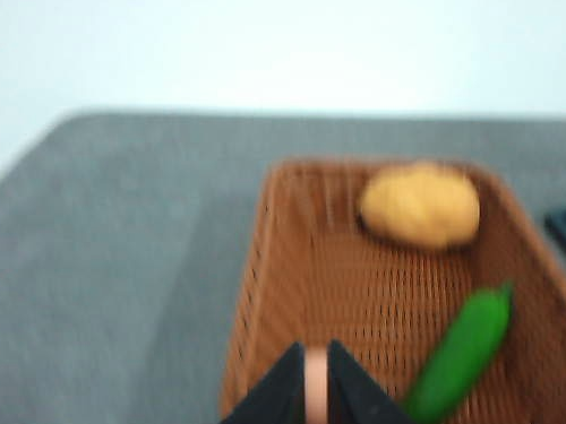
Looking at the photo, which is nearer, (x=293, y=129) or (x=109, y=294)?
(x=109, y=294)

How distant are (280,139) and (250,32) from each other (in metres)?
0.147

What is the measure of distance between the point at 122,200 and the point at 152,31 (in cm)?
27.3

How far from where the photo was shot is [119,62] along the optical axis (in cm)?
69.4

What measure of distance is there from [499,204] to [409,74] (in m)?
0.370

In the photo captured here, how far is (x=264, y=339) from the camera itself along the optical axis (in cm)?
28.3

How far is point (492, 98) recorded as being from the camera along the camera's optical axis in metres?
0.733

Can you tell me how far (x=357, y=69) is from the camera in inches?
27.82

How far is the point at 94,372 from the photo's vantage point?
32.5 centimetres

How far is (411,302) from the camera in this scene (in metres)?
0.362

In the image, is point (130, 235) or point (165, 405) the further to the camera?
point (130, 235)

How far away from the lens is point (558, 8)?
666mm

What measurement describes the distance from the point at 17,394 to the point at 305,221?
241mm

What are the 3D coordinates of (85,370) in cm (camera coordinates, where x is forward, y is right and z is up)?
(32.6, -12.3, -9.9)

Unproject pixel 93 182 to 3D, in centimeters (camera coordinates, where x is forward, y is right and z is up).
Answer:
(54.3, -19.3, 3.0)

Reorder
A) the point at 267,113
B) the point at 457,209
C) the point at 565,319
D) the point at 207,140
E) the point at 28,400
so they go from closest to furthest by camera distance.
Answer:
the point at 565,319
the point at 28,400
the point at 457,209
the point at 207,140
the point at 267,113

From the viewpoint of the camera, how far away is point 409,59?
699 mm

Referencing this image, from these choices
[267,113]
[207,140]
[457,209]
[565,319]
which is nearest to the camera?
[565,319]

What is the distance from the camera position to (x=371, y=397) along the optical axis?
9.1 cm

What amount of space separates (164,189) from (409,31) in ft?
1.269

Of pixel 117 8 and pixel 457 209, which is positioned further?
pixel 117 8

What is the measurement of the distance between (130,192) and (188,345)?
8.95 inches

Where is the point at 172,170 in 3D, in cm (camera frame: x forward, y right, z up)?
(57.2, -12.0, 4.5)
